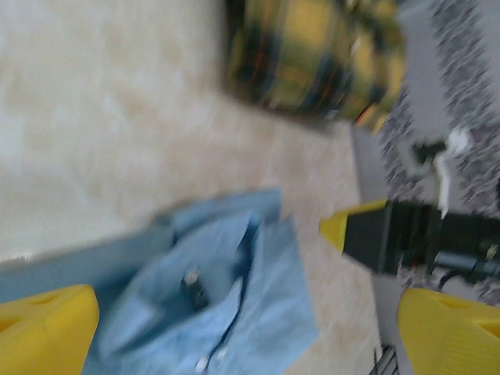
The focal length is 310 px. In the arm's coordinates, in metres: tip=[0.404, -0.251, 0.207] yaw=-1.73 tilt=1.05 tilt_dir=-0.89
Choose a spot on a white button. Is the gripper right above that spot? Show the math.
White button: pixel (201, 363)
Going straight down, the gripper lands at: (56, 281)
Error right in the picture ≈ 0.111 m
Error up in the picture ≈ -0.066 m
Picture right, in the arm's axes = (cos(yaw), sin(yaw)) = (cos(-1.73), sin(-1.73)) = (-0.159, -0.987)
Picture up, in the arm's axes = (-sin(yaw), cos(yaw)) = (0.987, -0.159)
Move = error right × picture right + error up × picture up = 0.111 × (-0.159, -0.987) + (-0.066) × (0.987, -0.159) = (-0.083, -0.099) m
Goal = tip + move = (0.404, -0.251) + (-0.083, -0.099) = (0.321, -0.350) m
Distance to move = √((-0.083)² + (-0.099)²) = 0.129 m
Lined up (within 0.02 m)? 0.129 ≥ 0.02, so no
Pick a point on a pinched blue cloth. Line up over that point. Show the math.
Pinched blue cloth: pixel (219, 304)
Going straight down, the gripper lands at: (56, 281)
Error right in the picture ≈ 0.086 m
Error up in the picture ≈ -0.014 m
Picture right, in the arm's axes = (cos(yaw), sin(yaw)) = (cos(-1.73), sin(-1.73)) = (-0.159, -0.987)
Picture up, in the arm's axes = (-sin(yaw), cos(yaw)) = (0.987, -0.159)
Move = error right × picture right + error up × picture up = 0.086 × (-0.159, -0.987) + (-0.014) × (0.987, -0.159) = (-0.027, -0.083) m
Goal = tip + move = (0.404, -0.251) + (-0.027, -0.083) = (0.377, -0.334) m
Distance to move = √((-0.027)² + (-0.083)²) = 0.087 m
Lined up already (within 0.02 m)? 0.087 ≥ 0.02, so no
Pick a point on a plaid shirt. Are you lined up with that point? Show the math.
Plaid shirt: pixel (325, 58)
Going straight down, the gripper lands at: (56, 281)
Error right in the picture ≈ 0.219 m
Error up in the picture ≈ 0.250 m
Picture right, in the arm's axes = (cos(yaw), sin(yaw)) = (cos(-1.73), sin(-1.73)) = (-0.159, -0.987)
Picture up, in the arm's axes = (-sin(yaw), cos(yaw)) = (0.987, -0.159)
Move = error right × picture right + error up × picture up = 0.219 × (-0.159, -0.987) + 0.250 × (0.987, -0.159) = (0.212, -0.256) m
Goal = tip + move = (0.404, -0.251) + (0.212, -0.256) = (0.616, -0.507) m
Distance to move = √(0.212² + (-0.256)²) = 0.332 m
Lined up (within 0.02 m)? 0.332 ≥ 0.02, so no
